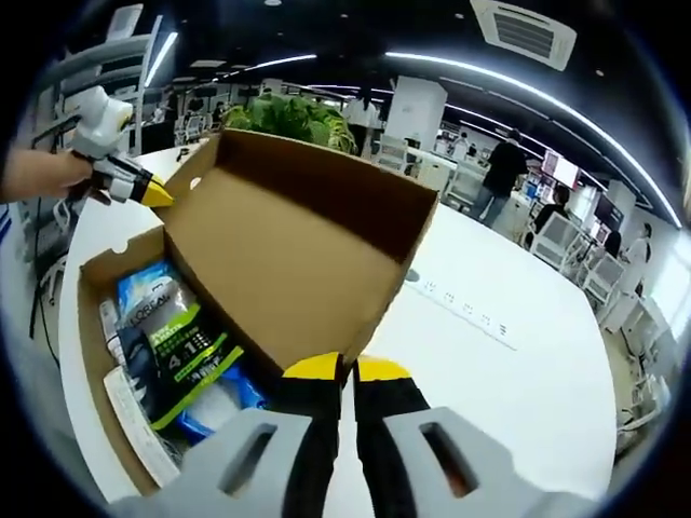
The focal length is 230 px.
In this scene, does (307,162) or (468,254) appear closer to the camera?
(307,162)

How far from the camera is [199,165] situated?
0.26m

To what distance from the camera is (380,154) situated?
10.340 ft

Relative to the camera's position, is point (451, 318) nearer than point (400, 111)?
Yes

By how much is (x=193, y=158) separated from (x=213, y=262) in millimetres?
175

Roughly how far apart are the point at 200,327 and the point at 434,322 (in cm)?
31.4

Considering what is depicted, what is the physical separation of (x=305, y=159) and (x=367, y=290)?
146 mm

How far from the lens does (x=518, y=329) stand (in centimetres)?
33.0

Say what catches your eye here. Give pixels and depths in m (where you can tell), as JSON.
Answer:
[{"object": "white power strip", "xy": [464, 308], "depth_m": 0.361}, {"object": "open box", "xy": [97, 281]}, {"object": "printed packet", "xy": [173, 345], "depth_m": 0.155}]

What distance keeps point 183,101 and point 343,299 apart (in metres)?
6.92

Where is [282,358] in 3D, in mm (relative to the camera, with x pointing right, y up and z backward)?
(-46, -75, -148)

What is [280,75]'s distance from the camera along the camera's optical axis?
475.4 centimetres

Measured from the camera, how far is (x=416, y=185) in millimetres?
173

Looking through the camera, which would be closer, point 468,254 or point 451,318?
point 451,318

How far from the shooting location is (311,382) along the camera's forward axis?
3.11 inches

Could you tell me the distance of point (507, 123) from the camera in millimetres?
3897

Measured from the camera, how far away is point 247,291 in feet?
0.59

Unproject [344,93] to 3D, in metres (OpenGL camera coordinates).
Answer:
(-0.039, 4.254, -4.872)
